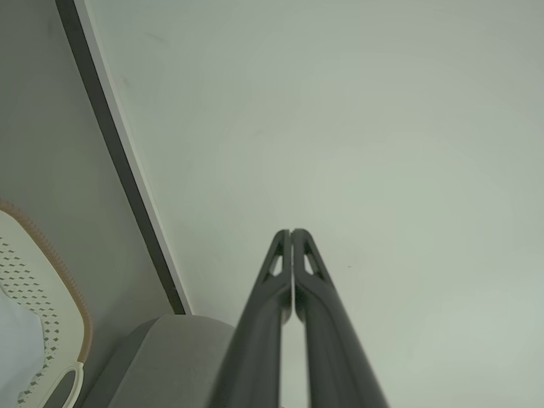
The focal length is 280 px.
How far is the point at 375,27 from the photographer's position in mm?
536

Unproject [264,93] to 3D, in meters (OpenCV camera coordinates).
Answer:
(-0.015, -0.237, 0.617)

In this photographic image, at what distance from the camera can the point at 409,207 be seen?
0.713 metres

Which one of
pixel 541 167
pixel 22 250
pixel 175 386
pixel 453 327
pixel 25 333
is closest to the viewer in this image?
pixel 22 250

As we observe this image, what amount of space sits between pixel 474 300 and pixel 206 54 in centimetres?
101.6

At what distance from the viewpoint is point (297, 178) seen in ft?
2.317

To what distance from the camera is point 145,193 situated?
762 mm

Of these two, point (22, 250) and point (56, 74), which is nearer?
point (22, 250)

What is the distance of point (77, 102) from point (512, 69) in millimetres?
910

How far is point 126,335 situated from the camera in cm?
75.2

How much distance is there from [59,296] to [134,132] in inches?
16.12

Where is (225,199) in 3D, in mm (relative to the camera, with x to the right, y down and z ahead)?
(-121, -11, 757)

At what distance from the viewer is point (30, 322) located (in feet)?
1.421

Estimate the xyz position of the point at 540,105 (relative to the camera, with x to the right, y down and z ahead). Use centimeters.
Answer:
(57.0, -21.1, 56.2)

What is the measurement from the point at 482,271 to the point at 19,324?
106.8 centimetres

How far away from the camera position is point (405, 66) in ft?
1.844

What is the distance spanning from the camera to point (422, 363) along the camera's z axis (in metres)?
1.020

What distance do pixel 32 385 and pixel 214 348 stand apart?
324mm

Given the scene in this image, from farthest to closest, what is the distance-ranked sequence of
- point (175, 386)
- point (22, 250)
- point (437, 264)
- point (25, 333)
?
point (437, 264), point (175, 386), point (25, 333), point (22, 250)

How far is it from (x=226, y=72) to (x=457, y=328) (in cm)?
105.5

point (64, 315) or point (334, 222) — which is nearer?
point (64, 315)

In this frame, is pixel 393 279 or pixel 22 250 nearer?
pixel 22 250

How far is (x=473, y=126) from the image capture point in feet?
1.975
